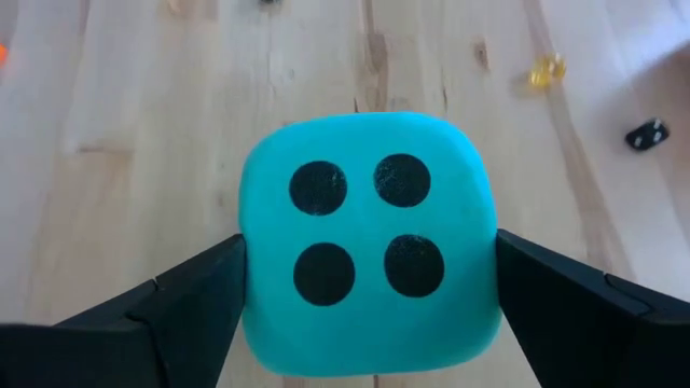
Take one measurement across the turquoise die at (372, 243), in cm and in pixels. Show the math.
Real span: about 7.1 cm
Edges: (247, 248), (494, 239)
Span in pixels = sqrt((494 - 247)^2 + (248 - 239)^2) = 247 px
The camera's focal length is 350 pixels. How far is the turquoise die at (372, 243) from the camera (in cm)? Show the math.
Depth = focal length * real span / span in pixels = 350 * 7.1 / 247 = 10.1 cm
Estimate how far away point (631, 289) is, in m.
0.068
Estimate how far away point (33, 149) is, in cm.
20.5
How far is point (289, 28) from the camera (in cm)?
23.1
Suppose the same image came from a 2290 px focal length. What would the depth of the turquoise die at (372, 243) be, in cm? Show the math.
Depth = focal length * real span / span in pixels = 2290 * 7.1 / 247 = 65.8 cm
